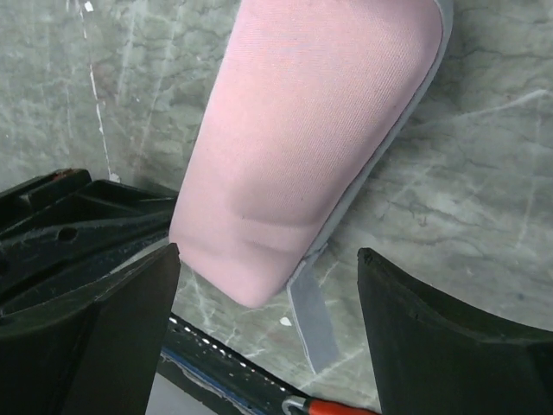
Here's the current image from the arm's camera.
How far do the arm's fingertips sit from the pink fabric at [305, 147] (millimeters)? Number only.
44
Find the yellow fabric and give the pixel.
not in view
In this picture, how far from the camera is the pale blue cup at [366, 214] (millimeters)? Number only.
pale blue cup not found
